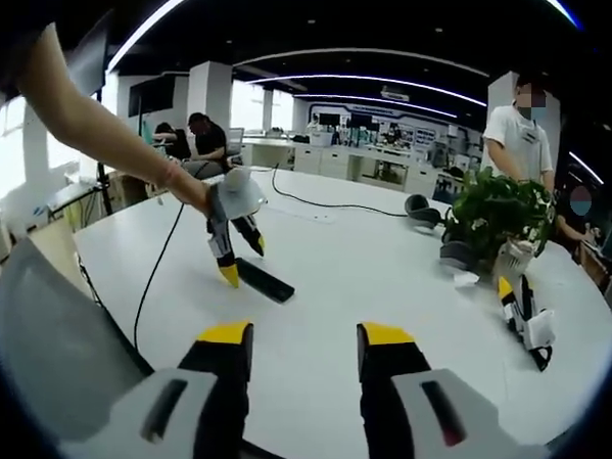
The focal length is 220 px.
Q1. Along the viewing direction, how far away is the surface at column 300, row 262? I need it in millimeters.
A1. I'd estimate 461 millimeters.

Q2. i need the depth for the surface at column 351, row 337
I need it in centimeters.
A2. It's 29.1 centimeters away.

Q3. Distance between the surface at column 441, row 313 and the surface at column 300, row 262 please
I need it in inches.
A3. Best guess: 12.3 inches.

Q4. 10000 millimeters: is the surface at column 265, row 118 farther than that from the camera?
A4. No

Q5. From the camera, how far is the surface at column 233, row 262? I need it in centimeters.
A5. About 35.5 centimeters.

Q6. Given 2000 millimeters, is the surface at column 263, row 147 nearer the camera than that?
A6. No

